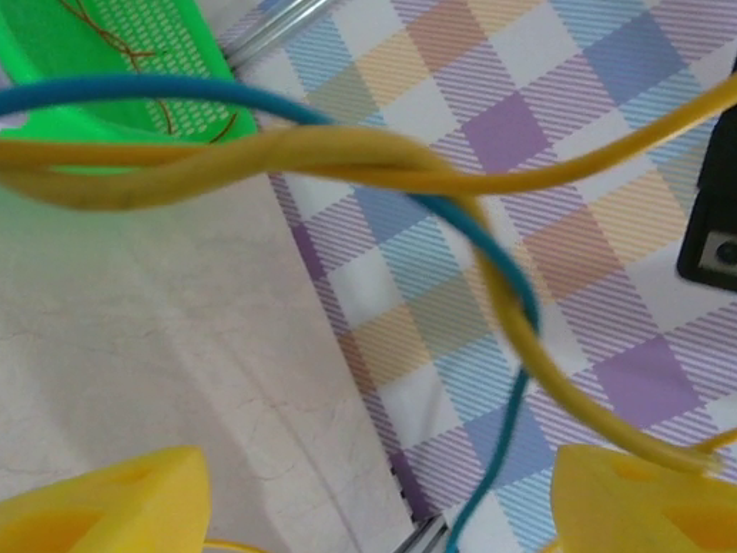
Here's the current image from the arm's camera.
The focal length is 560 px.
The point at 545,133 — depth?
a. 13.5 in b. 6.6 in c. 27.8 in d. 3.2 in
c. 27.8 in
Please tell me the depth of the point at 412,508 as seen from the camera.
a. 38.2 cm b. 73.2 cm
b. 73.2 cm
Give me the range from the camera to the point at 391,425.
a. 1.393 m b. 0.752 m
b. 0.752 m
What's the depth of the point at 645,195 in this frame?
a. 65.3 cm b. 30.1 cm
a. 65.3 cm
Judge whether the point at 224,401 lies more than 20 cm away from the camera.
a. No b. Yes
b. Yes
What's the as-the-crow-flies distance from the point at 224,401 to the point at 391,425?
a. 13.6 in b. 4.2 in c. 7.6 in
a. 13.6 in
